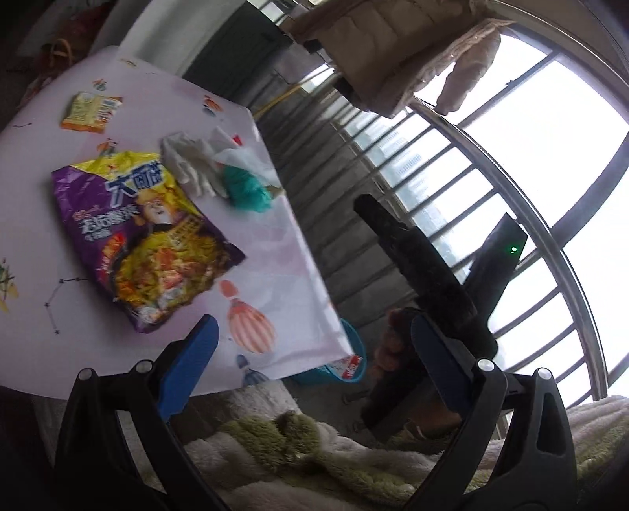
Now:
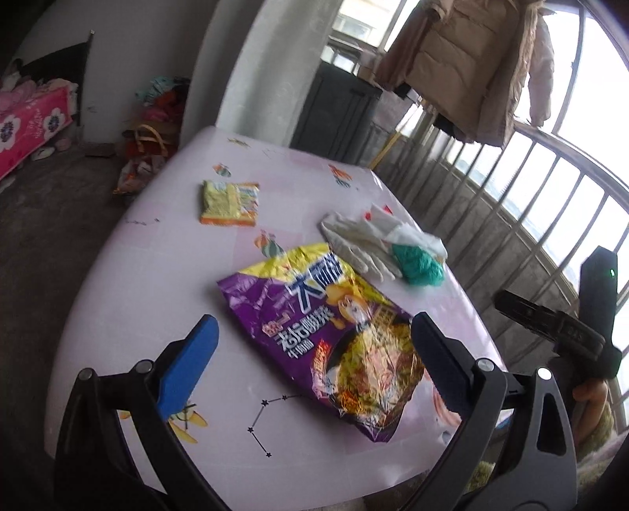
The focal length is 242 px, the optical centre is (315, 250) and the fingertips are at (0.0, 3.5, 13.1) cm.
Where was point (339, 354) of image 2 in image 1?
[131, 247]
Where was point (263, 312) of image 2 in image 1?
[79, 201]
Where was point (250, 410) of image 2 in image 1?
[49, 287]
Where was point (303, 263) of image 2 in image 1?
[127, 165]
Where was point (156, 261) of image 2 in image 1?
[18, 157]
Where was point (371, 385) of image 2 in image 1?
[152, 280]
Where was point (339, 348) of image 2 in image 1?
[133, 242]
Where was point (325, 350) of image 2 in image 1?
[120, 240]
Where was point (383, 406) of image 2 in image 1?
[159, 303]
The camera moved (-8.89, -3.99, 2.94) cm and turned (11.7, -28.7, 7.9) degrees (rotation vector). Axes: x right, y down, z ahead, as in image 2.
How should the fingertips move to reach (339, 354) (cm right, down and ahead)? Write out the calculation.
Same point in image 1: (131, 247)
Lens distortion: too large to triangulate
Depth by eye: about 21.1 cm
Right of the camera: about 2.3 cm
Down from the camera: about 9.8 cm
From the fingertips = (right, down, depth) - fingertips = (2.3, 9.8, 21.1) - (0.0, 3.5, 13.1) = (2.3, 6.3, 8.0) cm
Is that point where the fingertips would close? no
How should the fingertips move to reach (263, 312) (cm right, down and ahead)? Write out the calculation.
Same point in image 1: (79, 201)
Lens distortion: too large to triangulate
Depth by eye: about 21.9 cm
Right of the camera: about -4.8 cm
Down from the camera: about 5.8 cm
From the fingertips = (right, down, depth) - fingertips = (-4.8, 5.8, 21.9) - (0.0, 3.5, 13.1) = (-4.8, 2.3, 8.8) cm
Is that point where the fingertips would close? no
